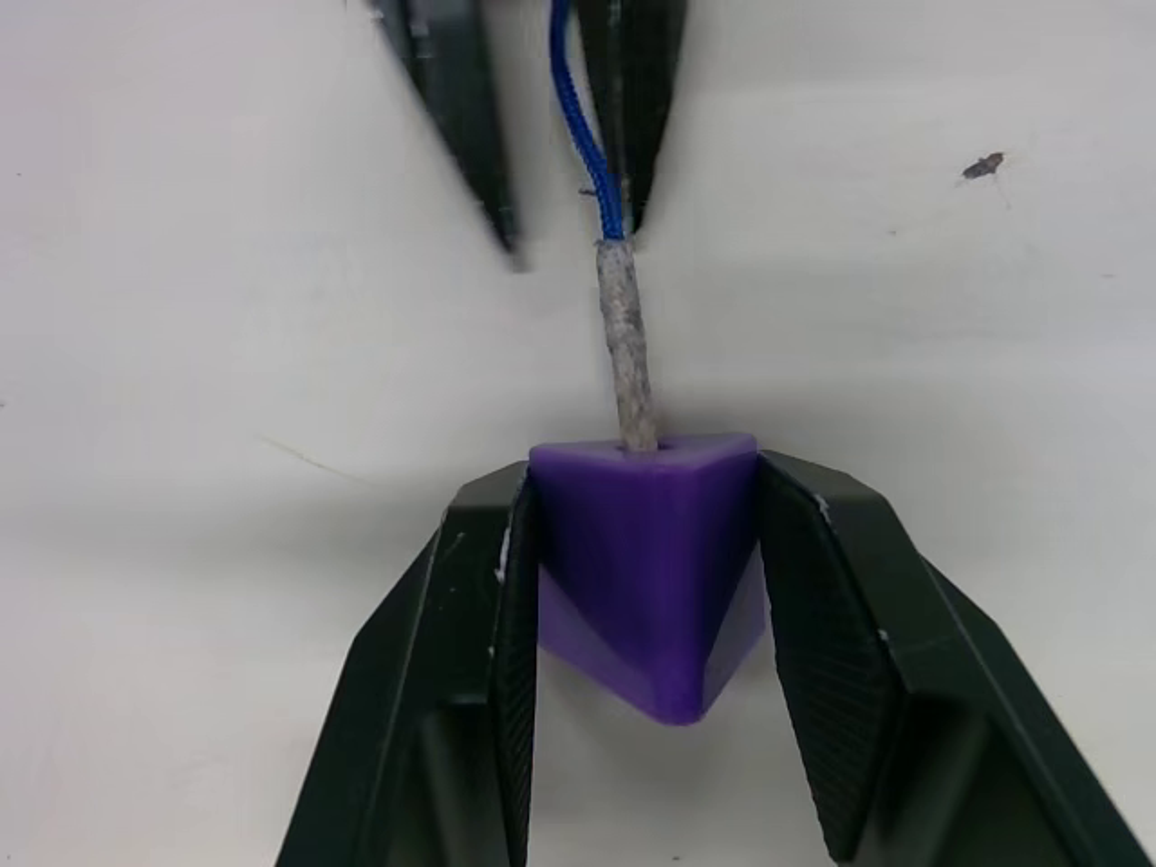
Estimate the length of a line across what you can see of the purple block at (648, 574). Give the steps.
True size ≈ 3.0 cm
Opposite edges: (642, 455), (657, 719)
Size in pixels = √((657 − 642)² + (719 − 455)²) = 264 px
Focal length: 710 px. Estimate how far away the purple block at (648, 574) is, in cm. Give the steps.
Depth = focal length × true size ÷ size in pixels = 710 × 3.0 ÷ 264 = 8.1 cm
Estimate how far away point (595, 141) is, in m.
0.105
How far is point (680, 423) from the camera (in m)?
0.105
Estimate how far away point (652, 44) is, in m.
0.102
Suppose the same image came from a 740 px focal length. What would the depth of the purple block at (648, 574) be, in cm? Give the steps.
Depth = focal length × true size ÷ size in pixels = 740 × 3.0 ÷ 264 = 8.4 cm
